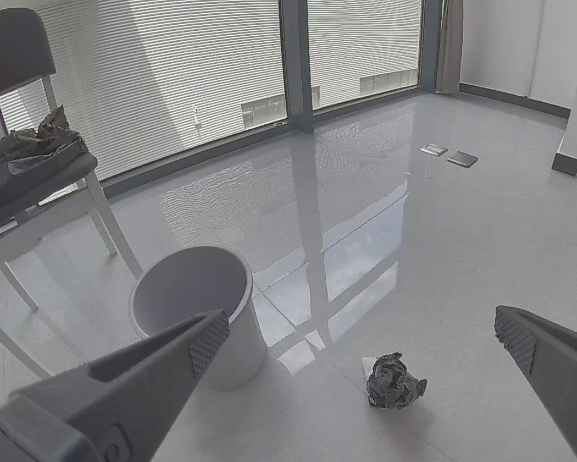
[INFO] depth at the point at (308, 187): 45 inches.
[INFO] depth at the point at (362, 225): 37 inches.
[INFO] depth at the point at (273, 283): 32 inches.
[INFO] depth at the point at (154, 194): 48 inches.
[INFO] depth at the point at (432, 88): 85 inches.
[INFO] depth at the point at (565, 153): 36 inches.
